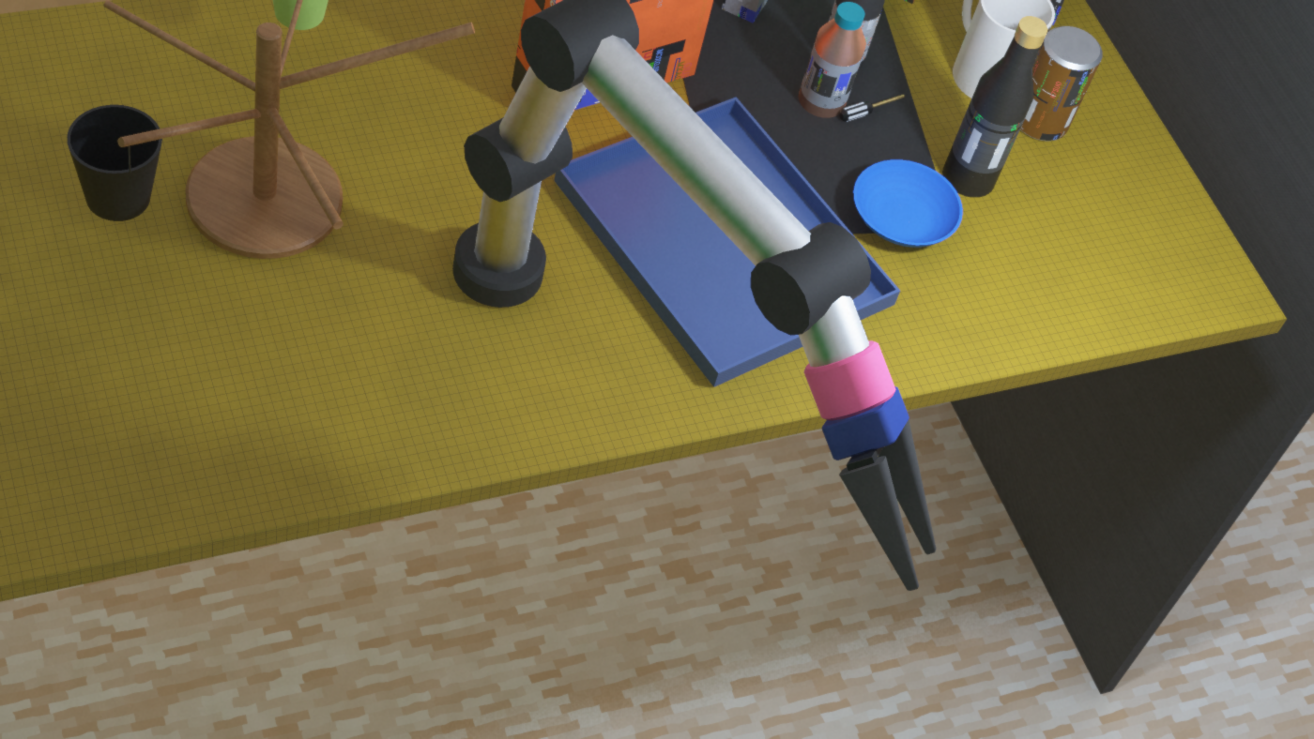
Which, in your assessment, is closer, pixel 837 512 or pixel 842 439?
pixel 842 439

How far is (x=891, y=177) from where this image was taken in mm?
2274

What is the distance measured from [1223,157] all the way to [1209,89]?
0.083 m

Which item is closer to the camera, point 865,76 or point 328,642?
point 865,76

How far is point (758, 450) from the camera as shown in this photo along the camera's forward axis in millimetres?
3177

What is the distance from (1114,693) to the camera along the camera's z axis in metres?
3.027

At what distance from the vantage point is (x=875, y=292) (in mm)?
2188

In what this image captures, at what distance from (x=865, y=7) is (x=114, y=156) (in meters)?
0.822

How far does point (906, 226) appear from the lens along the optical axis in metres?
2.248

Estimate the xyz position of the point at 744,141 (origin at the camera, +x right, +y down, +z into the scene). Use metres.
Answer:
(0.095, -0.248, 2.285)

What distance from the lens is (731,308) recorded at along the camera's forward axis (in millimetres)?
2143

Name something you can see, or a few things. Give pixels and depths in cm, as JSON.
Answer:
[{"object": "bottle", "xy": [995, 114], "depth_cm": 219.6}, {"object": "screwdriver", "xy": [862, 109], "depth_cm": 232.8}]

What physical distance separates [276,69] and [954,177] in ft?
2.474

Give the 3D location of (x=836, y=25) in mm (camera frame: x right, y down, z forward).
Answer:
(192, -367, 2246)

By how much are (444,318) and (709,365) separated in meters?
0.266

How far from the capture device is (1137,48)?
2.641 meters

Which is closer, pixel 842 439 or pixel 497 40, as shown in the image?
pixel 842 439

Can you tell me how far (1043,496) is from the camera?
120.99 inches
